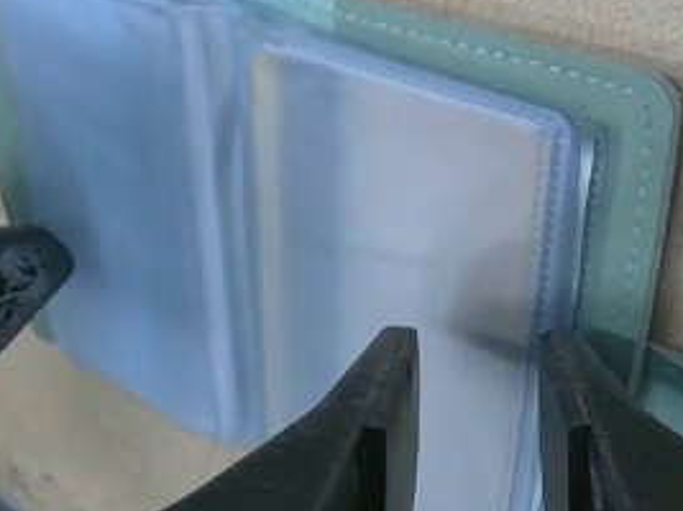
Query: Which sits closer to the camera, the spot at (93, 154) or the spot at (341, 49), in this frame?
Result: spot at (341, 49)
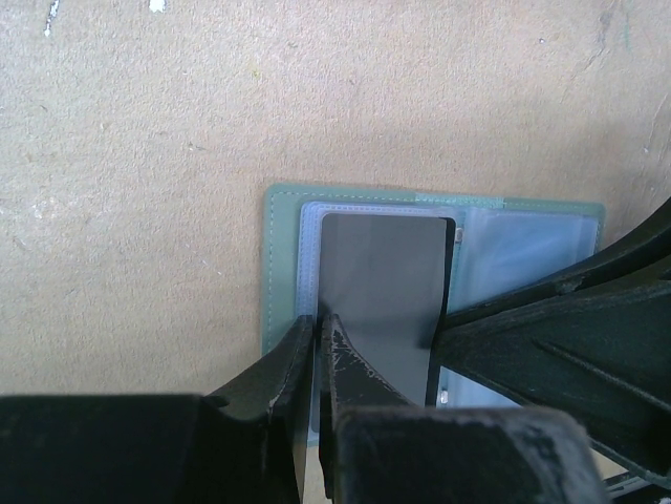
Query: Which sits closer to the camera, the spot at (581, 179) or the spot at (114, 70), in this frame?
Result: spot at (114, 70)
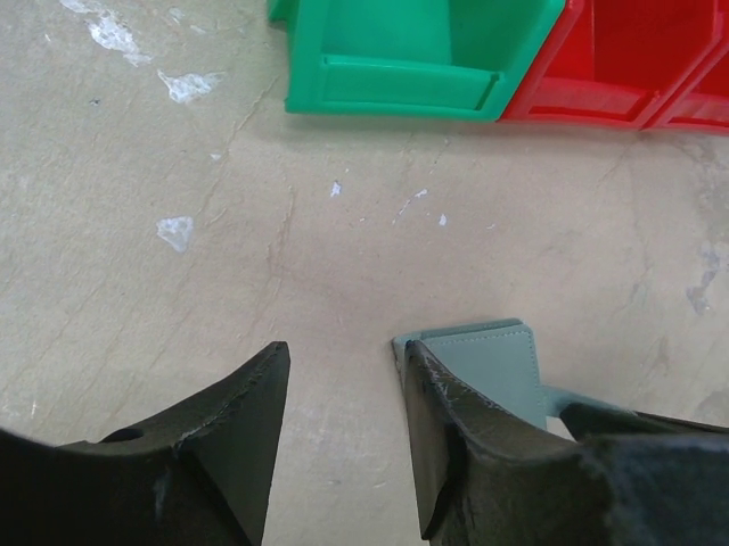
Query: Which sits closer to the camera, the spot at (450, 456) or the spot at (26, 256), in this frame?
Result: spot at (450, 456)
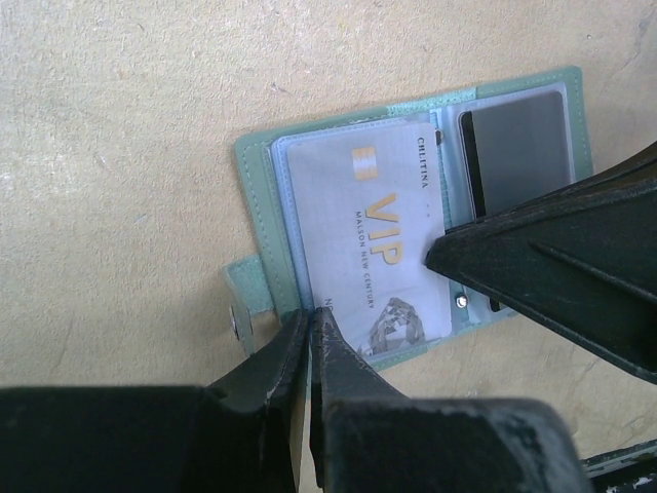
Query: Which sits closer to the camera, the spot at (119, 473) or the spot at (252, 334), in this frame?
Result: spot at (119, 473)
